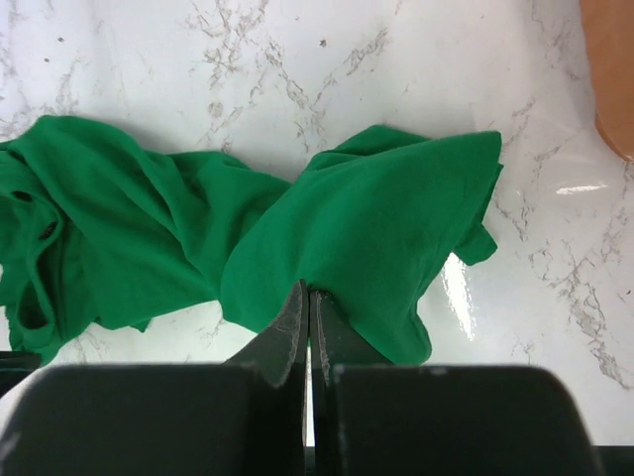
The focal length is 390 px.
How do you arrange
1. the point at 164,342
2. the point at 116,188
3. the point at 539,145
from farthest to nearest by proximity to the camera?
the point at 164,342, the point at 116,188, the point at 539,145

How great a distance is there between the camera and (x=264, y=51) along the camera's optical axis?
0.958ft

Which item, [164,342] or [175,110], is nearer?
[175,110]

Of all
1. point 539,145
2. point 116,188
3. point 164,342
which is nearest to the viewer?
point 539,145

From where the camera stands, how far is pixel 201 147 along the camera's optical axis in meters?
0.312

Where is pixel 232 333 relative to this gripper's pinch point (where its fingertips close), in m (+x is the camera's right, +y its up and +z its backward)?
(-0.067, -0.058, -0.173)

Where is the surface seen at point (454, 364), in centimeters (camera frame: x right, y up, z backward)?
(10.2, -9.2, -28.3)

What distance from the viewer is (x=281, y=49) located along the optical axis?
11.37 inches

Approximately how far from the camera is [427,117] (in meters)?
0.270

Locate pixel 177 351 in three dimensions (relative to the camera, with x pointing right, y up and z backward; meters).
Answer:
(-0.120, -0.098, -0.336)

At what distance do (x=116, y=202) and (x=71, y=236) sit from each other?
2.28 inches

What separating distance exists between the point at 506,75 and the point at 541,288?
0.145 metres

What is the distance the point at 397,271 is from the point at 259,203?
0.479 feet

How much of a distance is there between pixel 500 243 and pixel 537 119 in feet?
0.280

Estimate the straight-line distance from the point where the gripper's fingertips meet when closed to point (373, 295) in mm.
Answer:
26

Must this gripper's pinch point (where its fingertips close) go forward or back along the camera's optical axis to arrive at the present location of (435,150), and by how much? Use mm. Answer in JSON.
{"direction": "forward", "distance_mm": 67}

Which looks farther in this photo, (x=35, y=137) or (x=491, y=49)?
(x=35, y=137)

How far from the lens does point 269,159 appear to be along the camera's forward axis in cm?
29.9

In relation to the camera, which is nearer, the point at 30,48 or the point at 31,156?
the point at 31,156

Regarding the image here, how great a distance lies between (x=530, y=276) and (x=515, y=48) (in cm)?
15.3

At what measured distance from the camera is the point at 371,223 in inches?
6.44

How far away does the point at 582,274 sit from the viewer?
0.257 meters

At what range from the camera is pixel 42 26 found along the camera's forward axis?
336 mm

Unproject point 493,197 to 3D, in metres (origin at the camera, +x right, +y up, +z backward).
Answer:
(0.122, 0.028, -0.264)

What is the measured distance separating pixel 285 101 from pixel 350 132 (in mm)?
55

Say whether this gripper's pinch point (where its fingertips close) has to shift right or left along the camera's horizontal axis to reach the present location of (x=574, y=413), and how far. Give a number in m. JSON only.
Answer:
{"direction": "right", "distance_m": 0.023}

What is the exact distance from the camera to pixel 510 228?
0.867 ft
